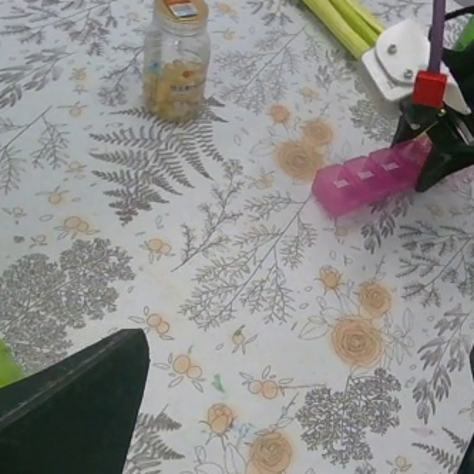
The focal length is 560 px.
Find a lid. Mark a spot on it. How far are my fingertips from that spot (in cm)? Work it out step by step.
Where the fingertips would meet: at (309, 344), depth ≈ 14.9 cm
Lid: at (178, 7), depth ≈ 40.0 cm
Ahead = object depth − fingertip depth = 40.0 − 14.9 = 25.1 cm
Right of the fingertips ≈ -9.7 cm
Down from the fingertips ≈ -21.2 cm
Total distance = √(ahead² + right² + down²) = √(25.1² + (-9.7)² + (-21.2)²) = 34.3 cm
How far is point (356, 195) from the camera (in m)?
0.458
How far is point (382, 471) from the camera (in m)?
0.372
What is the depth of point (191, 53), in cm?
42.0
